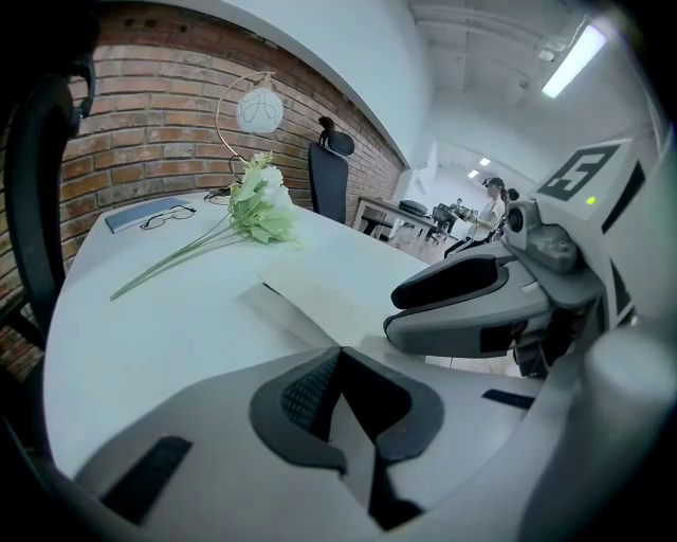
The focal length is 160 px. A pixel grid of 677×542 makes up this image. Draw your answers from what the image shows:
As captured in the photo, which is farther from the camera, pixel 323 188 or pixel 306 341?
pixel 323 188

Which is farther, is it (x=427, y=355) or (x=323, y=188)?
(x=323, y=188)

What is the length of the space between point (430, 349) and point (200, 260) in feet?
0.856

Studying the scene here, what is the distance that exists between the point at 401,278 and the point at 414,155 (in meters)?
2.782

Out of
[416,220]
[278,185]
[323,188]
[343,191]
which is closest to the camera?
[278,185]

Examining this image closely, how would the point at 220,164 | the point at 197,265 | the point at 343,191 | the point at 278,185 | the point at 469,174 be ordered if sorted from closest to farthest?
the point at 197,265 → the point at 278,185 → the point at 220,164 → the point at 343,191 → the point at 469,174

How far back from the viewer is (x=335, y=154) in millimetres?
810

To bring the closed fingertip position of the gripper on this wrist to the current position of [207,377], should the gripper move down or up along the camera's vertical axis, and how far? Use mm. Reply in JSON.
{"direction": "down", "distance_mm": 21}

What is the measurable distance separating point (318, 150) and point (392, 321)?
824 millimetres

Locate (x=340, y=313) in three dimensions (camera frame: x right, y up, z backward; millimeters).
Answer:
(1, -46, -162)

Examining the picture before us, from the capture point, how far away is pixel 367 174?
58.63 inches

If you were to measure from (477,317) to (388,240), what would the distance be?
3072 mm

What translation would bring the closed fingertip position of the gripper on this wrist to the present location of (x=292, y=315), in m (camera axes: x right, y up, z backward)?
(-0.053, 0.009, -0.037)

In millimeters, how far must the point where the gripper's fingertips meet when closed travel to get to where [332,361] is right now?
23

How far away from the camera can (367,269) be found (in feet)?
0.868

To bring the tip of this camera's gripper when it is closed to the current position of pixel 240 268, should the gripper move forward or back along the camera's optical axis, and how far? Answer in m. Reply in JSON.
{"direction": "forward", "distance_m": 0.074}

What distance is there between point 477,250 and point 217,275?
268 millimetres

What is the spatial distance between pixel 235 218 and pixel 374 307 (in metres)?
0.255

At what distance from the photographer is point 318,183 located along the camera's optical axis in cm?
70.8

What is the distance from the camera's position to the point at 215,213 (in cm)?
31.3

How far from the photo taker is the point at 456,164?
2.802 meters

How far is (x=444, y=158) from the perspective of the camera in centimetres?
283.9

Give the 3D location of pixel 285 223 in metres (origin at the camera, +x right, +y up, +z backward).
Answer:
(-0.082, 0.070, -0.231)

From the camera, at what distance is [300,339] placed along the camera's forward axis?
12.8 centimetres

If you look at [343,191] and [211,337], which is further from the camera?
[343,191]

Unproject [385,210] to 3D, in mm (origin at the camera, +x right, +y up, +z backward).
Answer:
(471, 603, -1517)

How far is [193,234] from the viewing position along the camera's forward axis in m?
0.215
